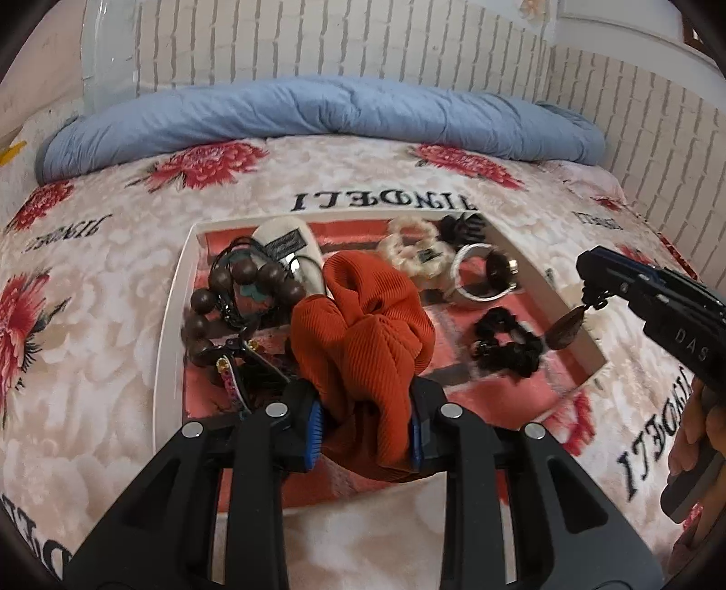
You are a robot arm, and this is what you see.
- What's the additional depth of the white tray at (169,318) compared with the orange scrunchie at (363,336), in cm? Number only.
= 6.9
- What's the additional depth of point (458,65) compared with point (210,156), in cm? Number only.
= 39.2
- What's the additional depth of point (469,184) compared with point (498,226), in cm? Number only.
= 9.2
- What's the additional depth of point (331,112) compared with point (424,410), in cm? Number only.
= 49.0
- Work out how far point (282,260) is from the camera's viewpoint. [cm] Number only.
= 20.8
